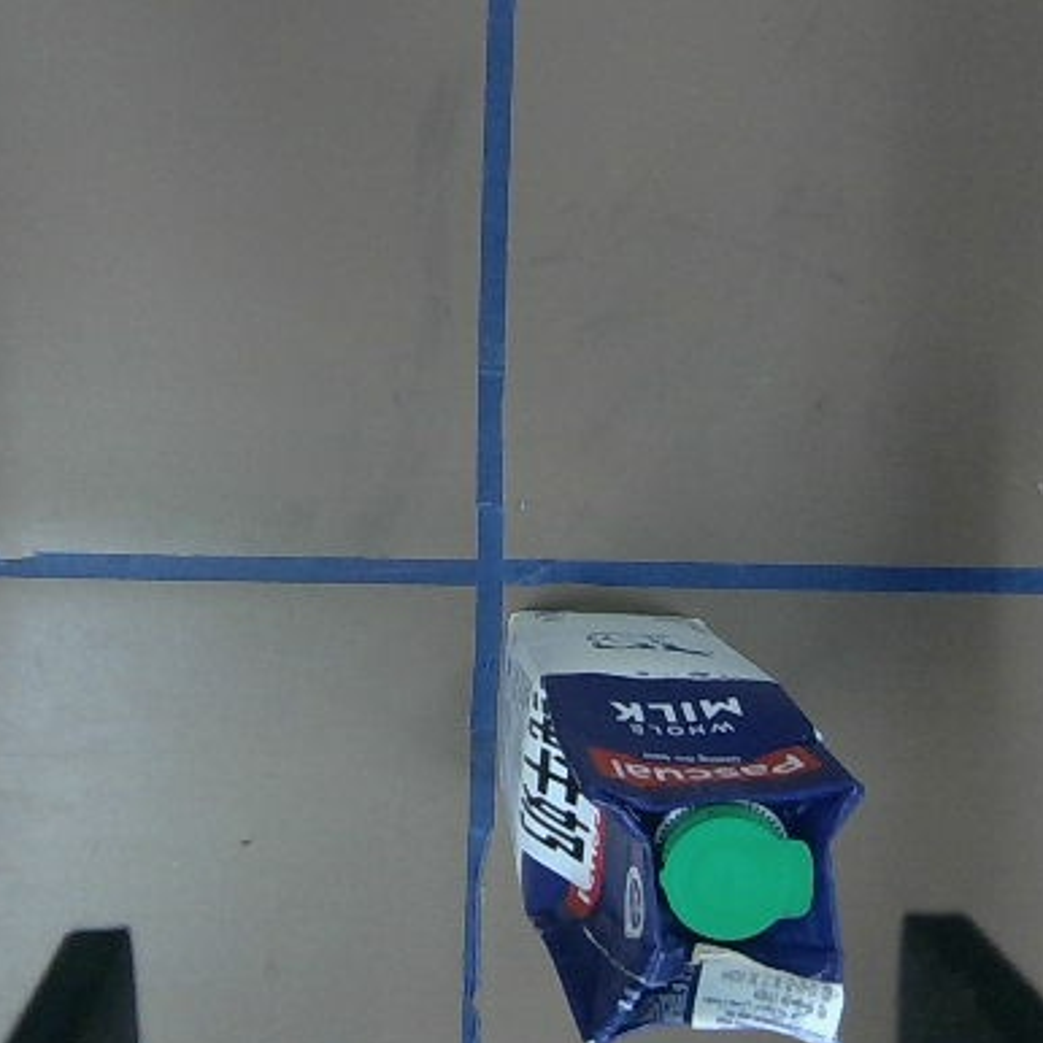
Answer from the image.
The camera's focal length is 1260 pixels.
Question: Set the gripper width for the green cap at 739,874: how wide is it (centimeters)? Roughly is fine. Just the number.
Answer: 3

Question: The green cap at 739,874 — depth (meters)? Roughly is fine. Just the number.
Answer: 0.30

